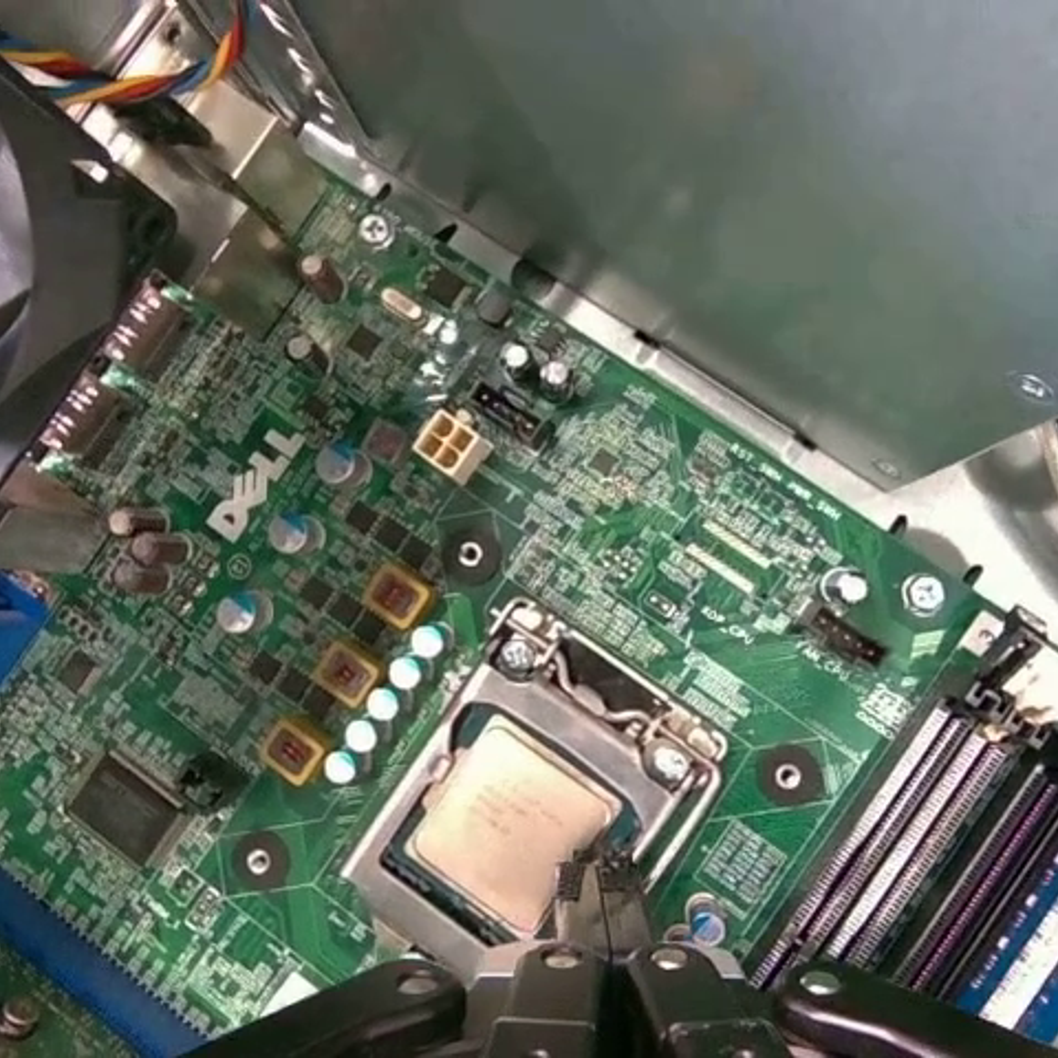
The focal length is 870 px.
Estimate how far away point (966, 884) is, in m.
0.159
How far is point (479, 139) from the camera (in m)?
0.145
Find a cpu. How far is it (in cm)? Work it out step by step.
Position in the image: (501, 827)
Edge pixels: (461, 890), (555, 757)
Span in pixels = √((555 - 461)² + (890 - 757)²) = 163 px
Physical span ≈ 3.2 cm
Distance = focal length · physical span / span in pixels = 870 · 3.2 / 163 = 17.1 cm
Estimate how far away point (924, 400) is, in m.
0.129
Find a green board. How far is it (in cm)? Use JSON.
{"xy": [706, 541], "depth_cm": 17.4}
